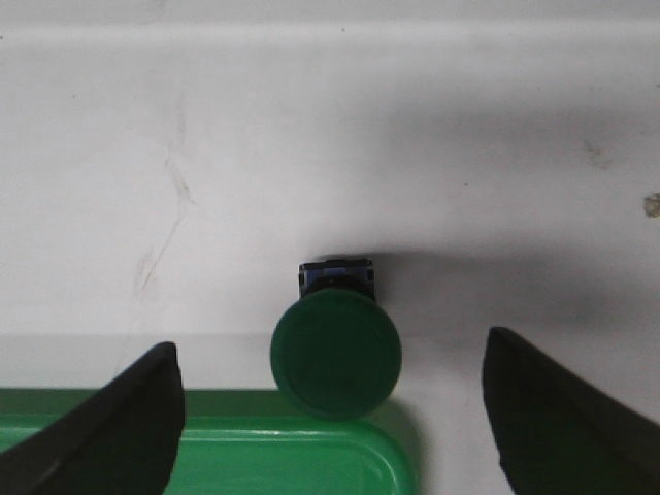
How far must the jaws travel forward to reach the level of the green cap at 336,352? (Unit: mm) 29
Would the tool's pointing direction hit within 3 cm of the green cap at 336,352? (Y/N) Y
